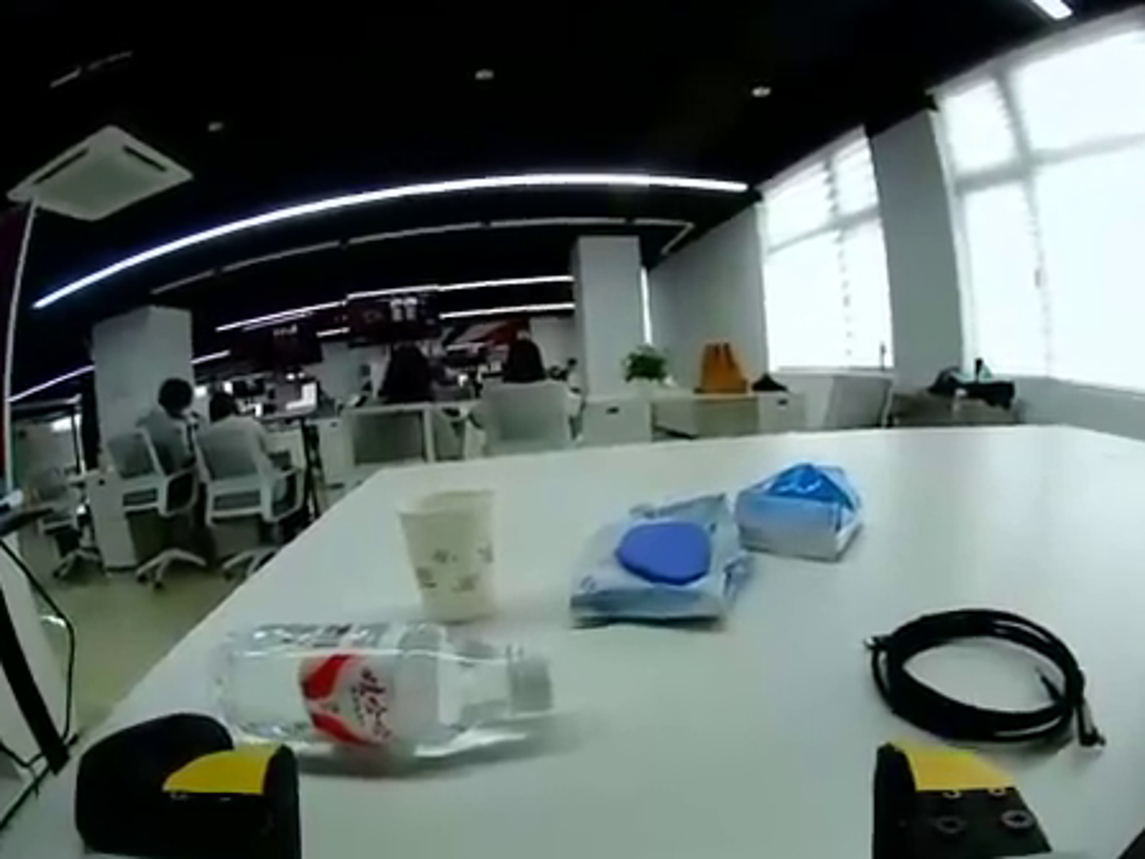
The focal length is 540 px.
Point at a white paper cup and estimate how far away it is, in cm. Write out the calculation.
Position in the image: (451, 522)
Edges: (410, 558), (492, 556)
Size in the image = √((492 − 410)² + (558 − 556)²) = 82 px
Physical size ≈ 5.8 cm
Distance from the camera = focal length × physical size ÷ size in the image = 540 × 5.8 ÷ 82 = 38.2 cm
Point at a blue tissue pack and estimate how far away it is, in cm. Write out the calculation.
Position in the image: (668, 566)
Edges: (584, 563), (747, 555)
Size in the image = √((747 − 584)² + (563 − 555)²) = 163 px
Physical size ≈ 13.1 cm
Distance from the camera = focal length × physical size ÷ size in the image = 540 × 13.1 ÷ 163 = 43.4 cm
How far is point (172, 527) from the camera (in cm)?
267.3
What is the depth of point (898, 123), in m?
2.452
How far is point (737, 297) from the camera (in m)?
4.880
